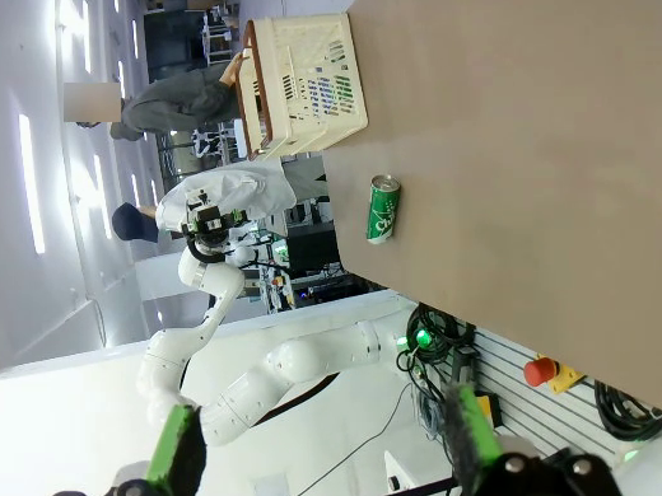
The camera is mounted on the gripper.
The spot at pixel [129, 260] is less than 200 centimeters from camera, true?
Nope
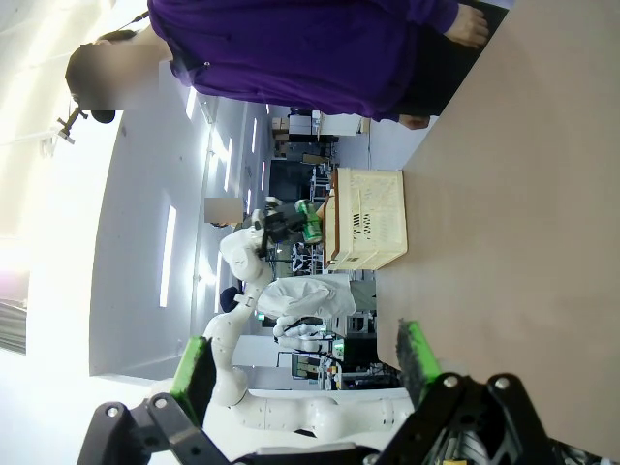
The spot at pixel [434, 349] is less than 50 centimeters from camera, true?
Nope
